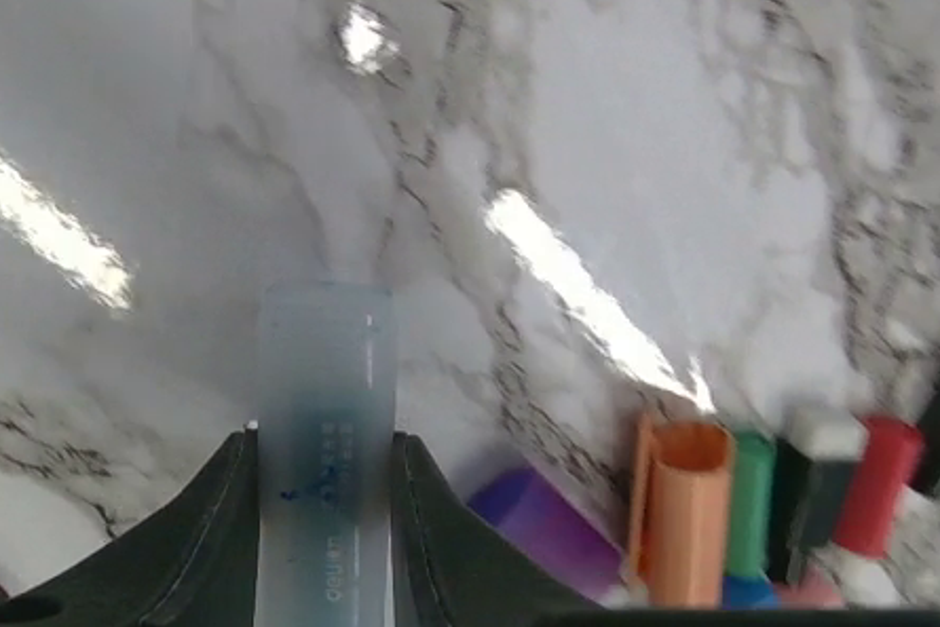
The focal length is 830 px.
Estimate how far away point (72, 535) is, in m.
0.170
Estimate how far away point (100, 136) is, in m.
0.142
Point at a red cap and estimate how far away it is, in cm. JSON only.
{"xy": [881, 476], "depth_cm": 17.5}
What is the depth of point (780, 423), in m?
0.180
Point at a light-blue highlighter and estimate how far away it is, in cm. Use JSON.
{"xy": [328, 334], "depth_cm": 13.2}
